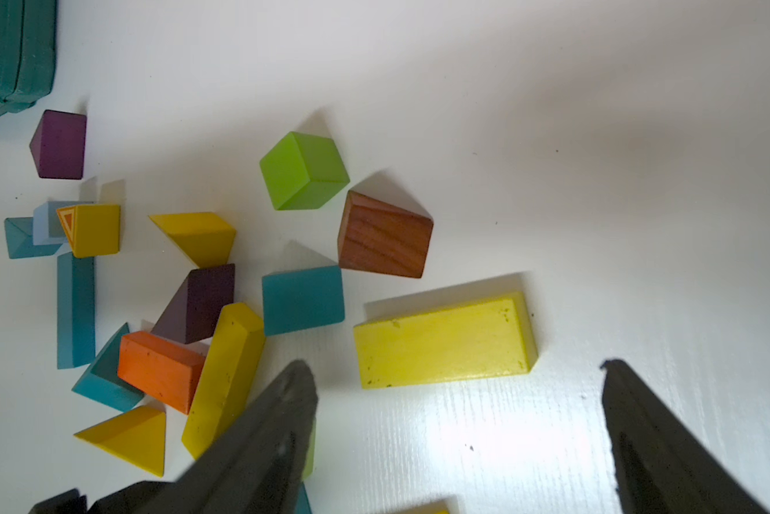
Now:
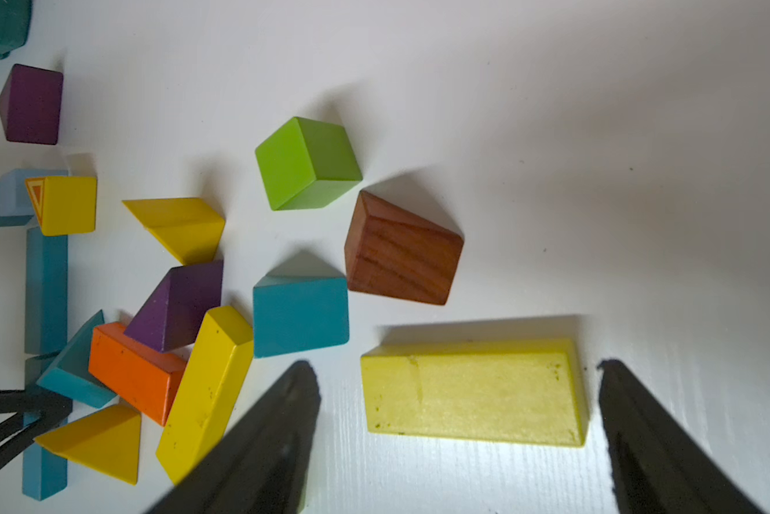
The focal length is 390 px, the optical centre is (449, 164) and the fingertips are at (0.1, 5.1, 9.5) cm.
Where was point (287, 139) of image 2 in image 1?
[286, 150]
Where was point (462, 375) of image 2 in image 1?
[434, 329]
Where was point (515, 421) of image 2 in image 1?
[477, 360]
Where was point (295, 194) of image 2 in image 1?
[293, 194]
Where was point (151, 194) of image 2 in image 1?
[171, 210]
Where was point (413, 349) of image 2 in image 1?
[396, 315]
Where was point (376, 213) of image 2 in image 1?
[360, 203]
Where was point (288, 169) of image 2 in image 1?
[287, 174]
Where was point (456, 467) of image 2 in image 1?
[436, 408]
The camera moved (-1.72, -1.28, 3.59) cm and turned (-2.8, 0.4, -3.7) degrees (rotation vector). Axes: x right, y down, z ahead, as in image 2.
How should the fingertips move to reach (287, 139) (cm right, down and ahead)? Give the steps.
Same point in image 1: (286, 150)
Lens distortion: small
Without the rotation = (286, 150) rotated by (2.8, -0.4, 3.7) degrees = (284, 120)
Disparity in y = 120 - 139 = -19 px
Pixels from centre = 120 - 164 = -44 px
Depth = (focal length * move down - pixels from centre * move ahead) / disparity = (390 * (-1.28) - (-44) * 3.59) / (-19) = (-499.2 - (-157.96)) / (-19) = -341.24 / (-19) = 18.0 cm
Right of the camera ~ -7.4 cm
Down from the camera ~ -1.0 cm
Offset = (right, down, depth) - fingertips = (-7.4, -1.0, 18.0) - (0.1, 5.1, 9.5) = (-7.5, -6.1, 8.5) cm
If I closed now, would that point be between the fingertips? no
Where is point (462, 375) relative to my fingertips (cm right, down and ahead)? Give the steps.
Same point in image 1: (434, 329)
Lens distortion: small
Without the rotation = (434, 329) rotated by (2.8, -0.4, 3.7) degrees = (422, 306)
Disparity in y = 306 - 375 = -69 px
Pixels from centre = 306 - 164 = 142 px
Depth = (focal length * move down - pixels from centre * move ahead) / disparity = (390 * (-1.28) - 142 * 3.59) / (-69) = (-499.2 - 509.78) / (-69) = -1008.98 / (-69) = 14.6 cm
Right of the camera ~ 0.5 cm
Down from the camera ~ 7.4 cm
Offset = (right, down, depth) - fingertips = (0.5, 7.4, 14.6) - (0.1, 5.1, 9.5) = (0.4, 2.3, 5.1) cm
If I closed now, would that point be between the fingertips? no
